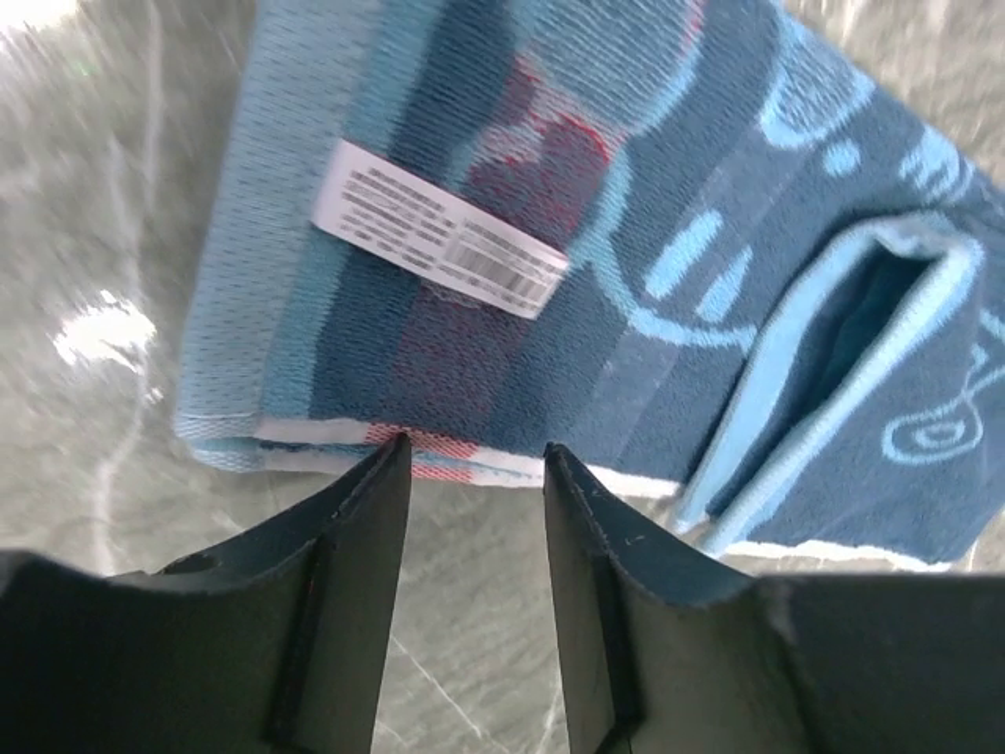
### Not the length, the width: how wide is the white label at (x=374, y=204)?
roughly 1.7 centimeters

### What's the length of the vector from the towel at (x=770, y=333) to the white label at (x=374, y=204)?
Just about 11.7 centimeters.

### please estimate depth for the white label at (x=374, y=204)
It's 11.5 centimeters away.

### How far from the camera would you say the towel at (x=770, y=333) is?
The towel at (x=770, y=333) sits about 17.3 centimeters away.

